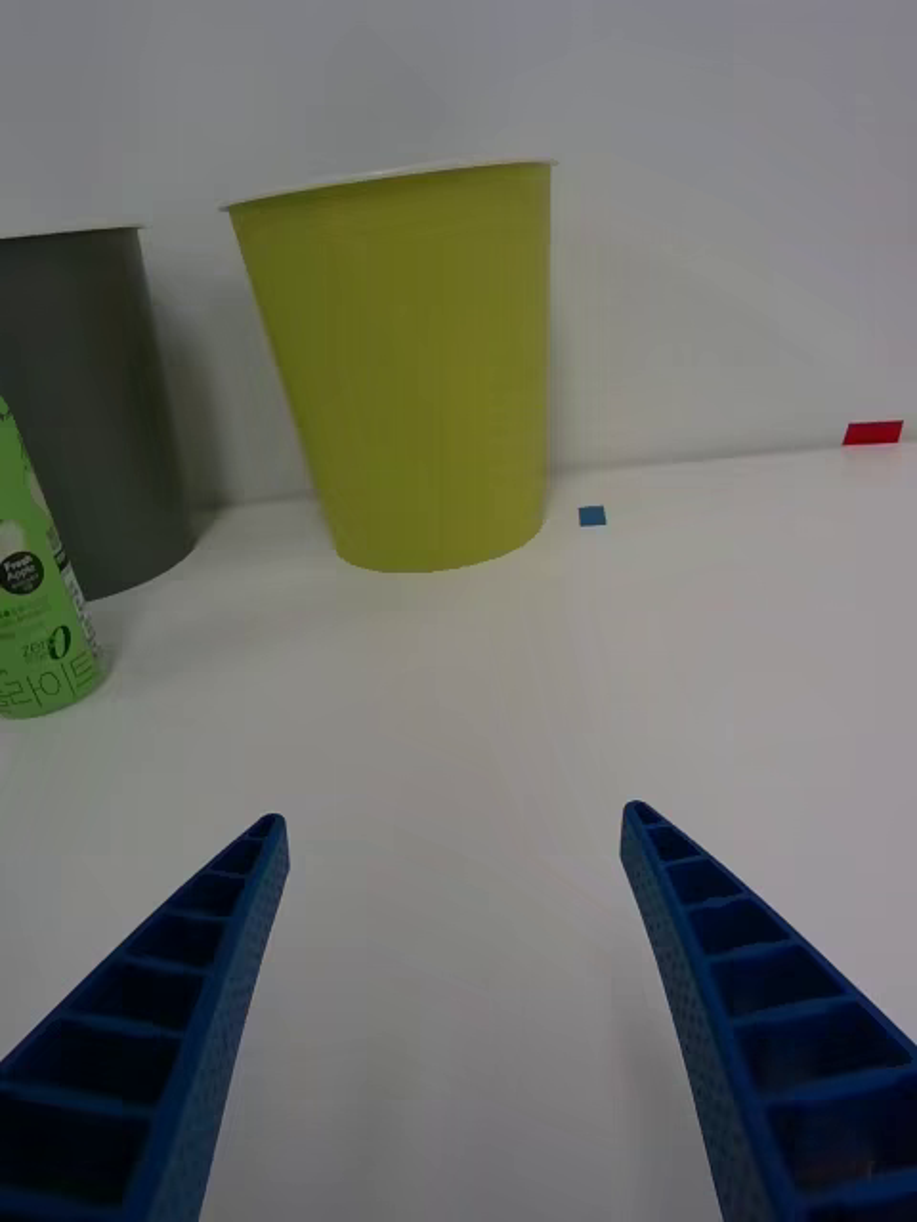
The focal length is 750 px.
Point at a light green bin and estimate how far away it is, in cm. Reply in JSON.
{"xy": [411, 365], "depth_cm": 42.4}
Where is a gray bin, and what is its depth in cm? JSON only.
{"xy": [86, 419], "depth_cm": 47.2}
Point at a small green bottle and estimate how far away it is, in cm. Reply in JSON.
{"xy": [41, 581], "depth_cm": 37.1}
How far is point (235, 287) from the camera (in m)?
0.584
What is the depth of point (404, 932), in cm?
24.7
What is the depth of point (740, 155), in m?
0.517
